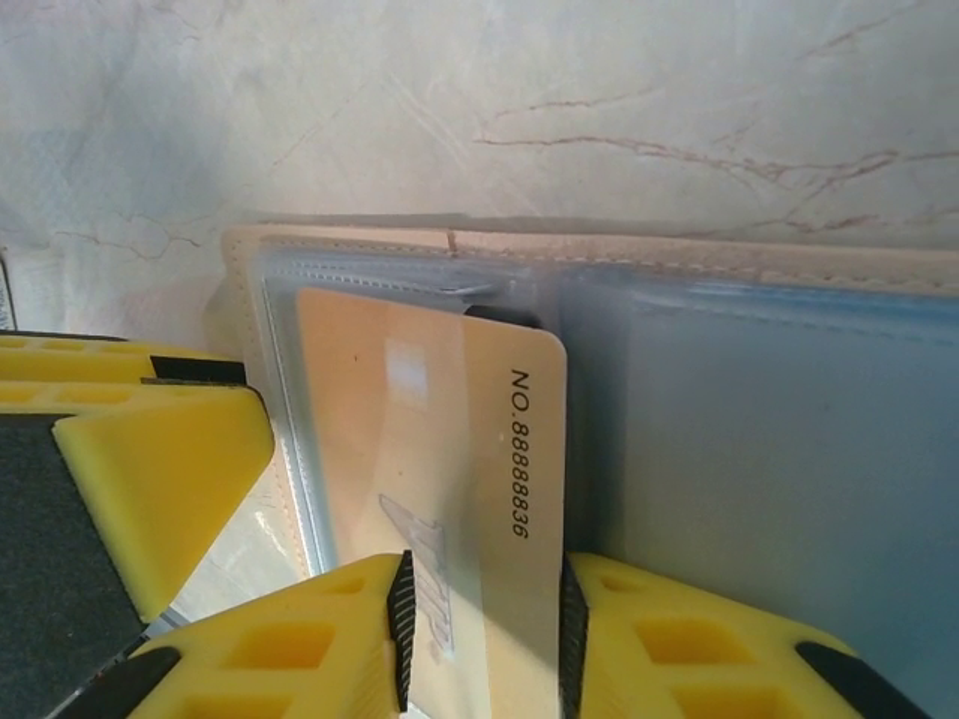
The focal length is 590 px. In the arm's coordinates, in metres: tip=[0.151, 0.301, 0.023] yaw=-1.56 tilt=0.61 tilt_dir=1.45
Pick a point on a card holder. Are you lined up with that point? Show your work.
Card holder: at (764, 448)
Spot straight below the gripper: (501, 563)
Error right in the picture ~ 0.034 m
Error up in the picture ~ 0.031 m
Picture right, in the arm's axes = (cos(yaw), sin(yaw)) = (cos(-1.56), sin(-1.56)) = (0.011, -1.000)
Picture up, in the arm's axes = (-sin(yaw), cos(yaw)) = (1.000, 0.011)
Move = error right * picture right + error up * picture up = 0.034 * (0.011, -1.000) + 0.031 * (1.000, 0.011) = (0.031, -0.034) m
New position = tip + move = (0.151, 0.301) + (0.031, -0.034) = (0.182, 0.267) m
Distance to move = sqrt(0.031**2 + (-0.034)**2) = 0.046 m
Lined up (within 0.02 m)? 0.046 >= 0.02, so no
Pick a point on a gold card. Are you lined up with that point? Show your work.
Gold card: at (438, 405)
Spot straight below the gripper: (501, 563)
Error right in the picture ~ -0.014 m
Error up in the picture ~ 0.025 m
Picture right, in the arm's axes = (cos(yaw), sin(yaw)) = (cos(-1.56), sin(-1.56)) = (0.011, -1.000)
Picture up, in the arm's axes = (-sin(yaw), cos(yaw)) = (1.000, 0.011)
Move = error right * picture right + error up * picture up = -0.014 * (0.011, -1.000) + 0.025 * (1.000, 0.011) = (0.025, 0.014) m
New position = tip + move = (0.151, 0.301) + (0.025, 0.014) = (0.176, 0.315) m
Distance to move = sqrt(0.025**2 + 0.014**2) = 0.029 m
Lined up (within 0.02 m)? 0.029 >= 0.02, so no
